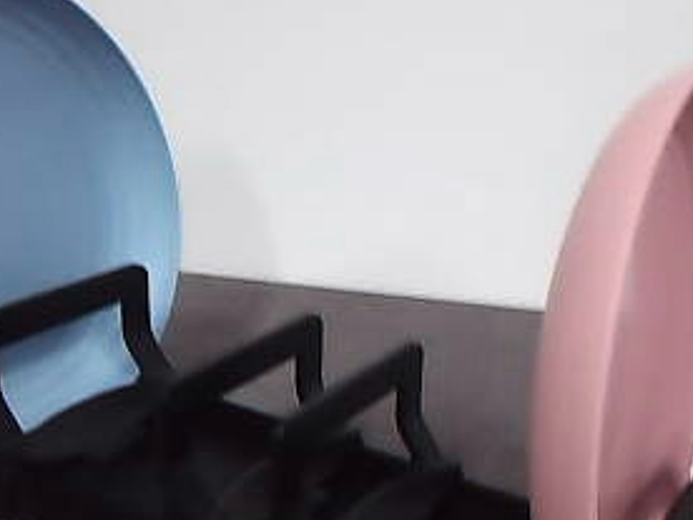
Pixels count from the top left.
- Based on this photo, what's the distance between pixel (222, 433) and pixel (608, 187) in centimeters?
= 27.6
- between pixel (608, 187) and pixel (114, 131) which is further from camera
= pixel (114, 131)
- Along the viewing direction, how far away is pixel (249, 287) in centimeters?
= 74.5
- Depth check: which is nearer the camera, pixel (523, 443) or pixel (375, 506)?
= pixel (375, 506)
- Pixel (222, 433) is how far from the camera in centimeters?
= 52.1
- Measure how far pixel (249, 287) and pixel (523, 443) are from each other. Report lengths in centimeters.
= 25.3
- what depth is pixel (8, 11) at
Report lengths in centimeters.
= 50.7
- How far is pixel (8, 11) from pixel (375, 506) in centimeters?
= 26.3
